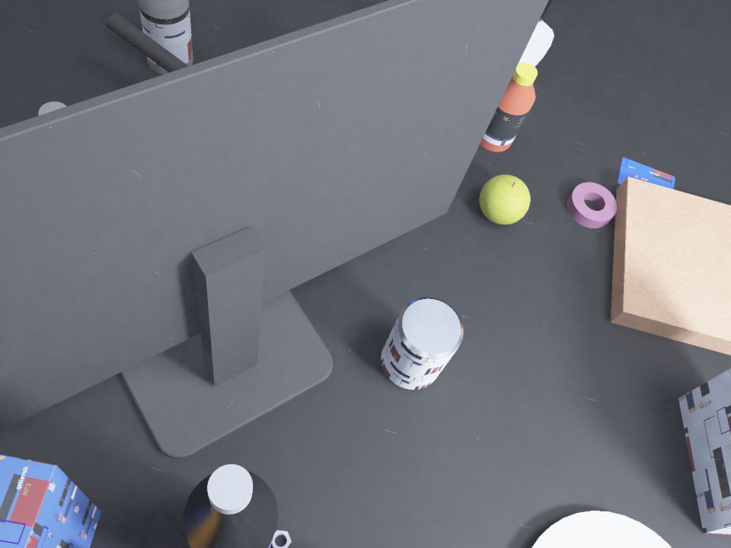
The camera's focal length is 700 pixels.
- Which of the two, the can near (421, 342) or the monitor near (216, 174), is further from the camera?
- The can
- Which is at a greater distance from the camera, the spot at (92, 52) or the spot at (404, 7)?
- The spot at (92, 52)
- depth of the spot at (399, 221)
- 30.7 inches
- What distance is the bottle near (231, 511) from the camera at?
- 18.5 inches
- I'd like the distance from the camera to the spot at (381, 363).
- 33.7 inches
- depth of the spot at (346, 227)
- 28.0 inches
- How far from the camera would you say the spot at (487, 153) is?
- 41.0 inches
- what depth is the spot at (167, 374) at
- 31.4 inches
